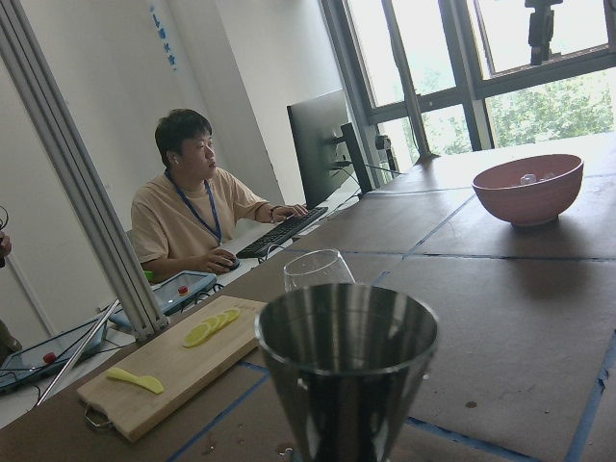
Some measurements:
The depth of the spot at pixel column 537, row 210 is 80.3 cm.
The spot at pixel column 72, row 141 and the spot at pixel column 383, row 195 differ in depth, and the closer of them is the spot at pixel column 72, row 141.
Measured from the camera, the spot at pixel column 554, row 247 is 74.0 cm away.
From the camera's viewpoint, the closer of the spot at pixel column 551, row 361 and the spot at pixel column 398, row 58 is the spot at pixel column 551, row 361.
The spot at pixel column 161, row 284 appears at a camera distance of 149.9 cm.
The distance from the spot at pixel column 383, row 195 to the spot at pixel column 72, row 141 is 87.6 cm.
The straight-line distance between the spot at pixel column 537, row 210 and the spot at pixel column 398, row 58 is 94.9 cm.
